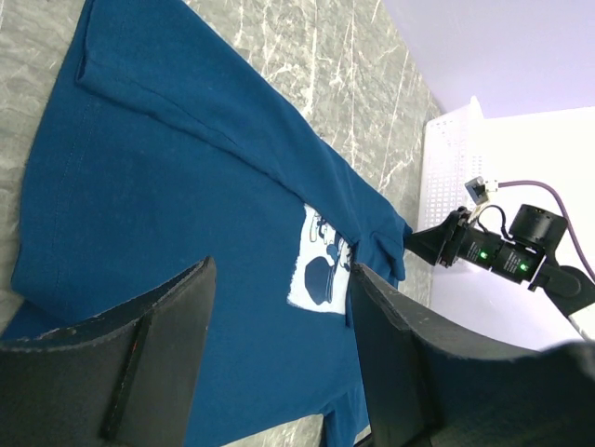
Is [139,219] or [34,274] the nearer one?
[34,274]

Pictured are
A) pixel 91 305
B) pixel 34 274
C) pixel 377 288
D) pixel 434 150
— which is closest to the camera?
pixel 377 288

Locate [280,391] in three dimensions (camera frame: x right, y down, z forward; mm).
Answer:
(-17, 176, 385)

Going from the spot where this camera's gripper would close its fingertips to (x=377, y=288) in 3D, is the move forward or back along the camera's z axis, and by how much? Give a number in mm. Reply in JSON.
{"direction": "back", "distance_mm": 37}

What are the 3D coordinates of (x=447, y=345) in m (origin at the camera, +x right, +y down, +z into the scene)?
(0.029, 0.023, 0.070)

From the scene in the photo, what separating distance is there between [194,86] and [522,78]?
0.76m

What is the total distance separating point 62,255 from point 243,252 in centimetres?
15.2

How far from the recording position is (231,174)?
1.039ft

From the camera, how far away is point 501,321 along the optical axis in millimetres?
852

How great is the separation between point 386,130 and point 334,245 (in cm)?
25.8

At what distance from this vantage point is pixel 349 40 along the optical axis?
499 mm

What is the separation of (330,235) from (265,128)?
17.6 centimetres

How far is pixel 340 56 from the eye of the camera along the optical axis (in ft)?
1.58

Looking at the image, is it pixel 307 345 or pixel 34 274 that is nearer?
pixel 34 274

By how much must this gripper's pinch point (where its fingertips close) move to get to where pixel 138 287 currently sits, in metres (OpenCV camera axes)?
(-0.101, 0.024, 0.097)

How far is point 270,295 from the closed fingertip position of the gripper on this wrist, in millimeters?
222

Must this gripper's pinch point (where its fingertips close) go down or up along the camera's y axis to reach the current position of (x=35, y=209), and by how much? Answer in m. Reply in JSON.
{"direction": "up", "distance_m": 0.027}

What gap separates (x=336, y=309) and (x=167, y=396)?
39.8 centimetres

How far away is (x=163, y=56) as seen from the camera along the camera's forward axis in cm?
25.4

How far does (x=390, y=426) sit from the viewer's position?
87 mm

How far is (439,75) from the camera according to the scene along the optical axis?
0.79 m

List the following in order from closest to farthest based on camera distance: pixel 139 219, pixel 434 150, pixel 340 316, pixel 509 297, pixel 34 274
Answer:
pixel 34 274 < pixel 139 219 < pixel 340 316 < pixel 434 150 < pixel 509 297

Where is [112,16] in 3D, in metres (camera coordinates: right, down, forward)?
(-0.115, -0.131, 0.226)

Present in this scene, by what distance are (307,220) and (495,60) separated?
573 mm

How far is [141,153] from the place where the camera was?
24.7cm

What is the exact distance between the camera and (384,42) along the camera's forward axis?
604 millimetres

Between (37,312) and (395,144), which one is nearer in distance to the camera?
(37,312)
